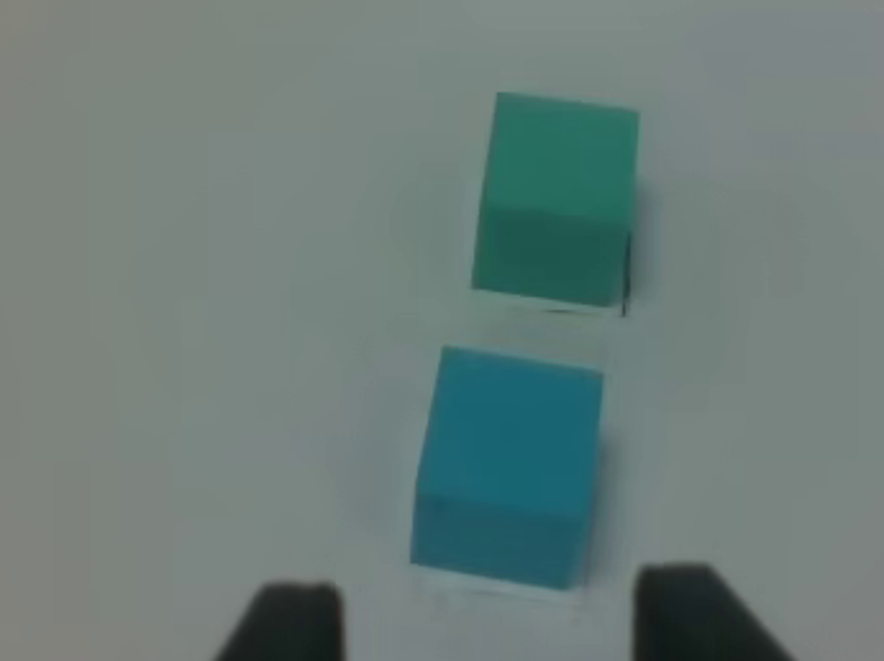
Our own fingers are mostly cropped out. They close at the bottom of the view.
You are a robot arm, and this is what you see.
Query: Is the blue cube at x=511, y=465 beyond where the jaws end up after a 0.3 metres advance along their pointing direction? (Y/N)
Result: N
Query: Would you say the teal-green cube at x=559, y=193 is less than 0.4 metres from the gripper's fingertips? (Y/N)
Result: Y
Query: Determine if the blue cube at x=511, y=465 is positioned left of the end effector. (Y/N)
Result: N
